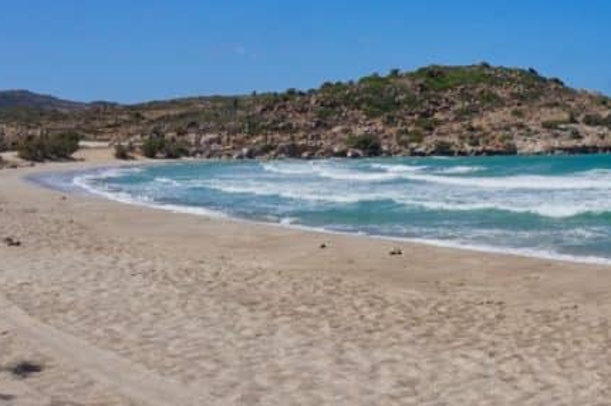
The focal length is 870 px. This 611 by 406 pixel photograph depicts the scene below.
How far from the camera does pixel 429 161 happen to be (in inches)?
2203

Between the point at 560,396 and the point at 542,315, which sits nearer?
the point at 560,396

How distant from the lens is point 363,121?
75615 mm

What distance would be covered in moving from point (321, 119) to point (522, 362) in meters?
69.5

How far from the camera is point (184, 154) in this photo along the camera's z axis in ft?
221

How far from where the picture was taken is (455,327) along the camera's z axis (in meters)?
9.50

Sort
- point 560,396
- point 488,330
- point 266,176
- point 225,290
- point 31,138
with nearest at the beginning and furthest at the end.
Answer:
point 560,396, point 488,330, point 225,290, point 266,176, point 31,138

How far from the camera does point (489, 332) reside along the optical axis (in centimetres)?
920

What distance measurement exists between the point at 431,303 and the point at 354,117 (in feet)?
218

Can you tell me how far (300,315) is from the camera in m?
10.2

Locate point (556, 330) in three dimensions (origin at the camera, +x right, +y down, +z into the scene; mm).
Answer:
(2681, 1352, 9307)

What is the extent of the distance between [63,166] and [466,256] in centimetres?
4165

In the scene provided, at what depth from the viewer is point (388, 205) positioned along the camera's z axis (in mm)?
26324

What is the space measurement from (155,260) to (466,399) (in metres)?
9.10

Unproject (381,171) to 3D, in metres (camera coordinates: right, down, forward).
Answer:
(4.03, -1.68, 45.73)

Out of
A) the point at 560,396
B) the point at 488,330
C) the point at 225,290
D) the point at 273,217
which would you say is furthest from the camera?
the point at 273,217

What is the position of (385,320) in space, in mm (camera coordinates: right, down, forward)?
(919, 1295, 9969)

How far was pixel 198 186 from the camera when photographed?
36.8 m

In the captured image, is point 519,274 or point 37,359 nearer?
point 37,359

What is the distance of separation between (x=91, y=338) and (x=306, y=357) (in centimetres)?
216

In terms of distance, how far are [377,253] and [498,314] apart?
574 cm

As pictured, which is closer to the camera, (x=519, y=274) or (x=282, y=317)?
(x=282, y=317)

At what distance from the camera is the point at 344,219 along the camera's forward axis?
2262 cm
